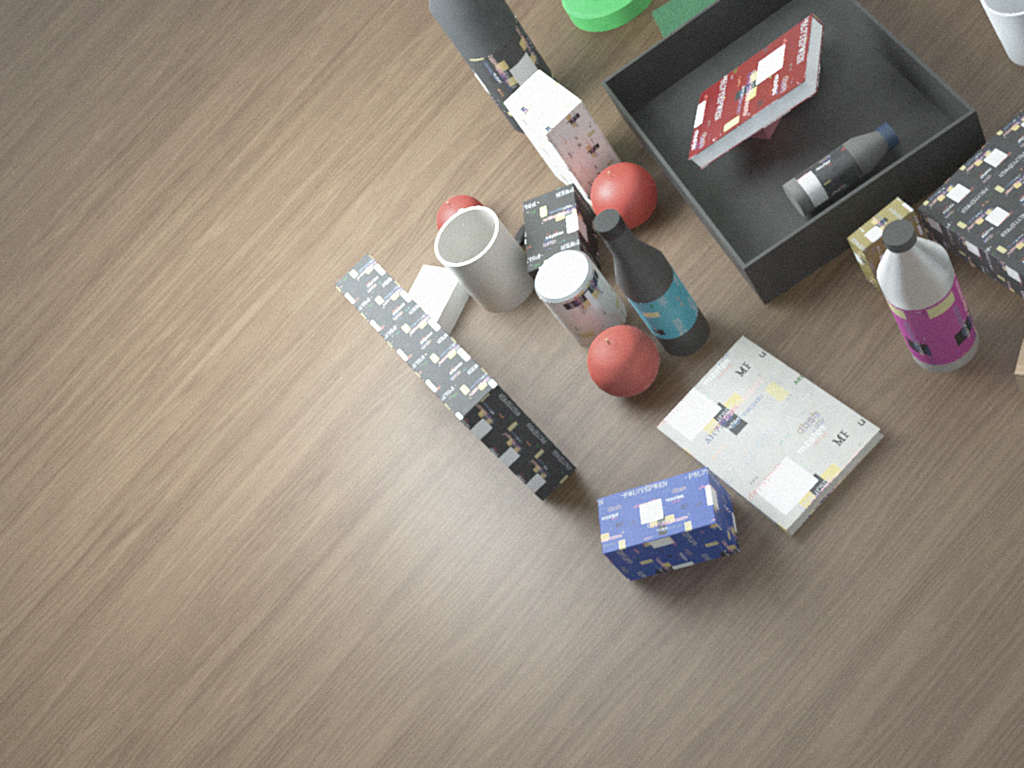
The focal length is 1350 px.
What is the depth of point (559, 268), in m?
1.58
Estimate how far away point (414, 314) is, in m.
1.53
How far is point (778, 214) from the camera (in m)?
1.61
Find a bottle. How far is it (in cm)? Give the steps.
Pixel: (839, 169)
Edges: (792, 201), (893, 132)
Size in pixels = √((893 - 792)² + (201 - 132)²) = 122 px
Real size ≈ 13.9 cm
Depth = focal length · real size / size in pixels = 1350 · 13.9 / 122 = 153.8 cm
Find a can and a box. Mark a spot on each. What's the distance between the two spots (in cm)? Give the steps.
Can: pixel (579, 296), depth ≈ 155.7 cm
Box: pixel (668, 524), depth ≈ 138.2 cm
Gap across the image ≈ 25.8 cm
Depth gap = 155.7 - 138.2 = 17.5 cm
Distance = √(gap across the image² + depth gap²) = √(25.8² + 17.5²) = 31.2 cm
